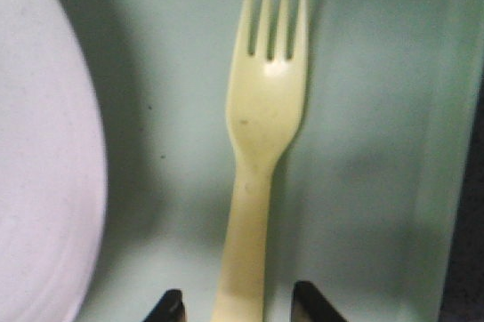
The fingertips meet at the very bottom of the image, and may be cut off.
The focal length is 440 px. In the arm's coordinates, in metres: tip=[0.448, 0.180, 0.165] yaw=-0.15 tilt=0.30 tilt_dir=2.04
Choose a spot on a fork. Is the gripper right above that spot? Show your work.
Fork: at (267, 83)
Where the gripper would land: (264, 280)
Error right in the picture ≈ 0.002 m
Error up in the picture ≈ 0.066 m
Picture right, in the arm's axes = (cos(yaw), sin(yaw)) = (cos(-0.15), sin(-0.15)) = (0.989, -0.149)
Picture up, in the arm's axes = (-sin(yaw), cos(yaw)) = (0.149, 0.989)
Move = error right * picture right + error up * picture up = 0.002 * (0.989, -0.149) + 0.066 * (0.149, 0.989) = (0.012, 0.065) m
New position = tip + move = (0.448, 0.180) + (0.012, 0.065) = (0.460, 0.245) m
Length of the move = sqrt(0.012^2 + 0.065^2) = 0.066 m
Lined up (within 0.02 m)? 0.066 >= 0.02, so no
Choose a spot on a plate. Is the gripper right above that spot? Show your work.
Plate: at (29, 178)
Where the gripper would land: (264, 280)
Error right in the picture ≈ -0.081 m
Error up in the picture ≈ 0.037 m
Picture right, in the arm's axes = (cos(yaw), sin(yaw)) = (cos(-0.15), sin(-0.15)) = (0.989, -0.149)
Picture up, in the arm's axes = (-sin(yaw), cos(yaw)) = (0.149, 0.989)
Move = error right * picture right + error up * picture up = -0.081 * (0.989, -0.149) + 0.037 * (0.149, 0.989) = (-0.075, 0.049) m
New position = tip + move = (0.448, 0.180) + (-0.075, 0.049) = (0.373, 0.229) m
Length of the move = sqrt((-0.075)^2 + 0.049^2) = 0.090 m
Lined up (within 0.02 m)? 0.090 >= 0.02, so no
